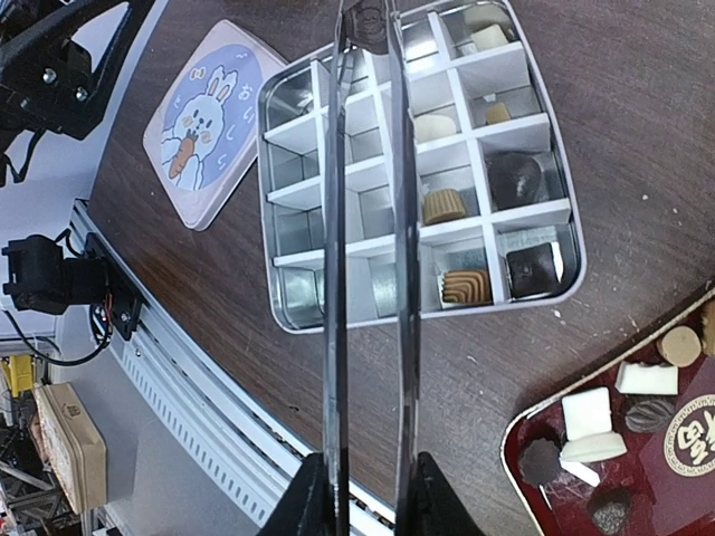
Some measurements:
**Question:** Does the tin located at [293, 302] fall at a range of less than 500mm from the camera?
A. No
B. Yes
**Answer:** B

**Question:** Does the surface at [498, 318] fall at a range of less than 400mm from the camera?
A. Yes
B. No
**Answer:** A

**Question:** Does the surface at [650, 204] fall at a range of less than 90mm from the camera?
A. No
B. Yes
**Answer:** A

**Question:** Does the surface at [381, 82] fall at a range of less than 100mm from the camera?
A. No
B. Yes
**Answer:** A

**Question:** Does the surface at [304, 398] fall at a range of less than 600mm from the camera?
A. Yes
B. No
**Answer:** A

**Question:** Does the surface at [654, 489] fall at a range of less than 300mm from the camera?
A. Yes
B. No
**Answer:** A

